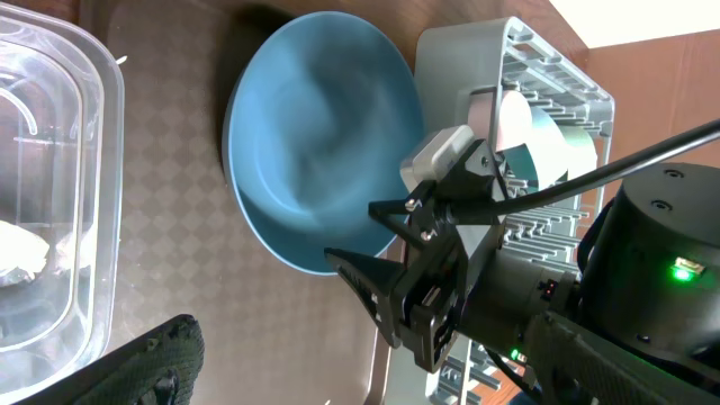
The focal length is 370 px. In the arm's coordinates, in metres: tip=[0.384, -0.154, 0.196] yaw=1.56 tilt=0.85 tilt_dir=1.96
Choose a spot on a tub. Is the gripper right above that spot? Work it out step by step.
Tub: at (69, 169)
Going straight down, the gripper lands at: (133, 219)
Error right in the picture ~ -0.031 m
Error up in the picture ~ 0.034 m
Picture right, in the arm's axes = (cos(yaw), sin(yaw)) = (cos(1.56), sin(1.56)) = (0.011, 1.000)
Picture up, in the arm's axes = (-sin(yaw), cos(yaw)) = (-1.000, 0.011)
Move = error right * picture right + error up * picture up = -0.031 * (0.011, 1.000) + 0.034 * (-1.000, 0.011) = (-0.034, -0.031) m
Target = tip + move = (0.384, -0.154) + (-0.034, -0.031) = (0.350, -0.185) m
Distance to move = sqrt((-0.034)**2 + (-0.031)**2) = 0.046 m
Lined up (within 0.02 m)? 0.046 >= 0.02, so no
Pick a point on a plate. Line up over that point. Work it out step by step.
Plate: at (315, 124)
Going straight down, the gripper lands at: (133, 219)
Error right in the picture ~ 0.147 m
Error up in the picture ~ 0.066 m
Picture right, in the arm's axes = (cos(yaw), sin(yaw)) = (cos(1.56), sin(1.56)) = (0.011, 1.000)
Picture up, in the arm's axes = (-sin(yaw), cos(yaw)) = (-1.000, 0.011)
Move = error right * picture right + error up * picture up = 0.147 * (0.011, 1.000) + 0.066 * (-1.000, 0.011) = (-0.064, 0.148) m
Target = tip + move = (0.384, -0.154) + (-0.064, 0.148) = (0.320, -0.006) m
Distance to move = sqrt((-0.064)**2 + 0.148**2) = 0.161 m
Lined up already (within 0.02 m)? 0.161 >= 0.02, so no
